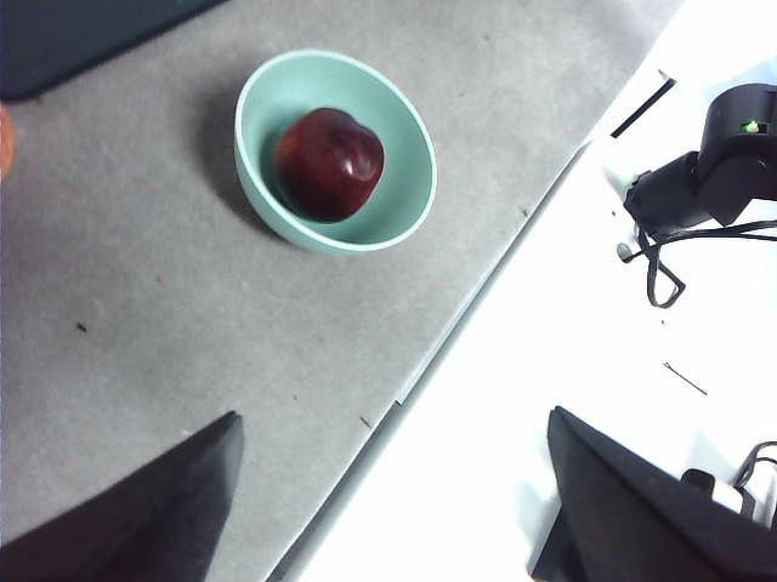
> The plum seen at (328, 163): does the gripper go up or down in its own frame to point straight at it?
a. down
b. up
b
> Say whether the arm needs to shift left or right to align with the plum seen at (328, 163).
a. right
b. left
b
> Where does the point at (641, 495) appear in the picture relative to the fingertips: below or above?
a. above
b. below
b
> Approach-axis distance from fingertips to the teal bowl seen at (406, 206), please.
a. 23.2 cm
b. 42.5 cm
a
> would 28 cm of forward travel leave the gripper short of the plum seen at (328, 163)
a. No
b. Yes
a
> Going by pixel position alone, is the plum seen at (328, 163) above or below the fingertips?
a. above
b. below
a
